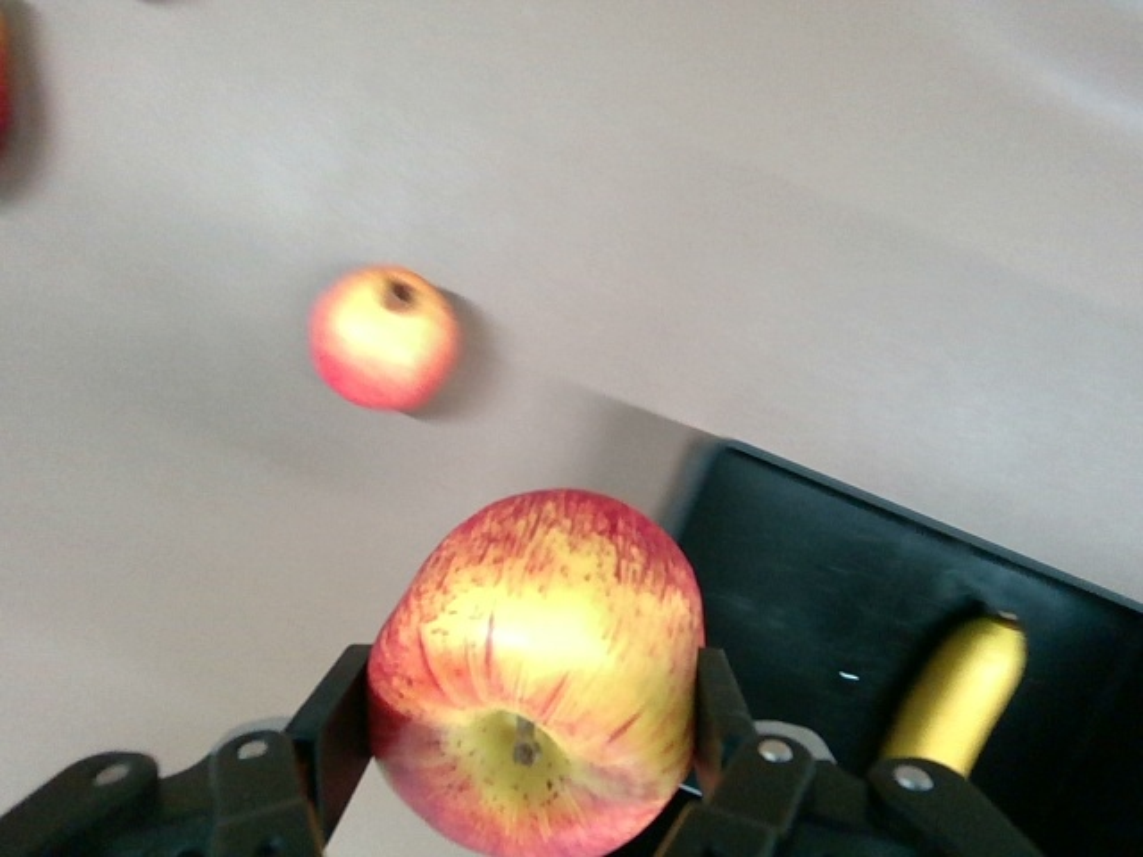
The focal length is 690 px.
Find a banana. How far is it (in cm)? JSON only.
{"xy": [958, 697], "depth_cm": 39.2}
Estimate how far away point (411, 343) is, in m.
0.354
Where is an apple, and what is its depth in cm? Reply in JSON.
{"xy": [533, 656], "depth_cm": 12.0}
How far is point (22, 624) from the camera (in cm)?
46.7
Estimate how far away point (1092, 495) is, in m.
0.407
